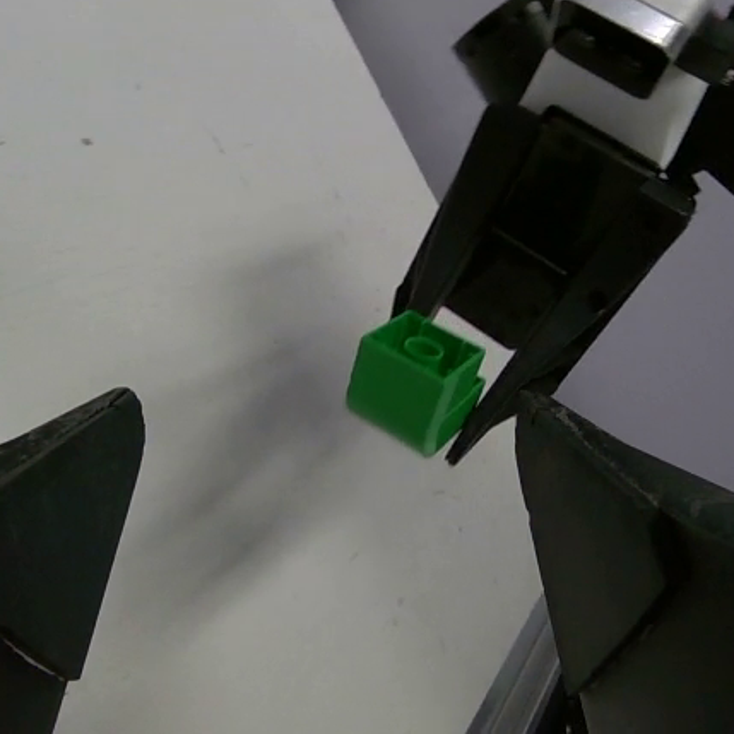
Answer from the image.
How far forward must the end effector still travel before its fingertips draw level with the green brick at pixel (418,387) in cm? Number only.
3.3

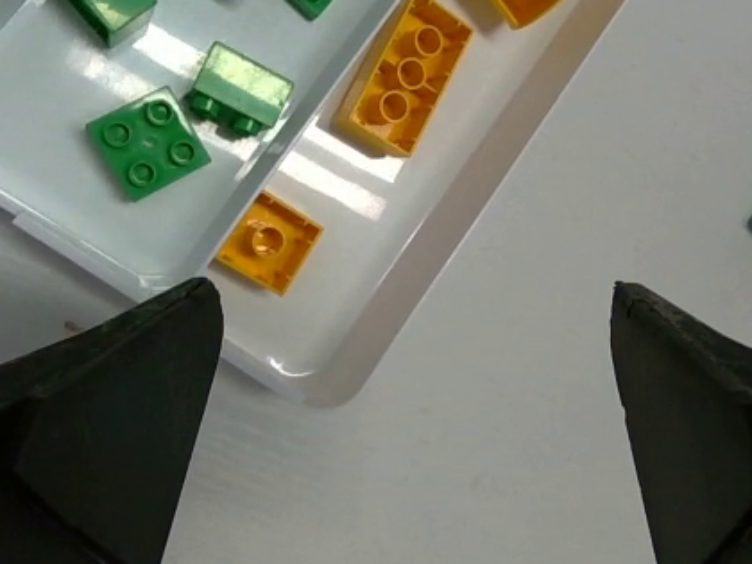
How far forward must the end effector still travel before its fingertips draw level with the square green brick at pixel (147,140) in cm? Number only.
9.7

